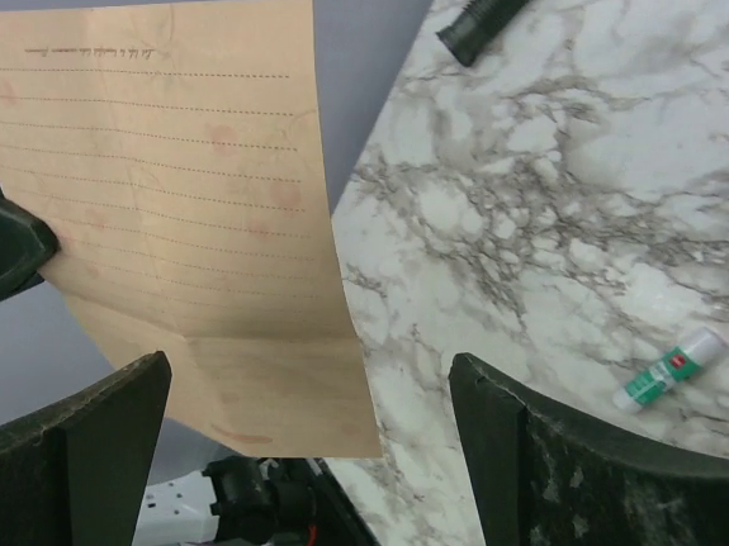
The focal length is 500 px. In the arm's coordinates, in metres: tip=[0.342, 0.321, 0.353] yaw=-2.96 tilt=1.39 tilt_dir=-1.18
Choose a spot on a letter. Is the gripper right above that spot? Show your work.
Letter: pixel (184, 207)
Where the gripper would land: (687, 448)
Error right in the picture ≈ -0.007 m
Error up in the picture ≈ 0.042 m
Picture right, in the arm's axes = (cos(yaw), sin(yaw)) = (cos(-2.96), sin(-2.96)) = (-0.984, -0.181)
Picture up, in the arm's axes = (-sin(yaw), cos(yaw)) = (0.181, -0.984)
Move = error right × picture right + error up × picture up = -0.007 × (-0.984, -0.181) + 0.042 × (0.181, -0.984) = (0.014, -0.040) m
New position = tip + move = (0.342, 0.321) + (0.014, -0.040) = (0.356, 0.281) m
Length of the move = √(0.014² + (-0.040)²) = 0.042 m
Lined up (within 0.02 m)? 0.042 ≥ 0.02, so no
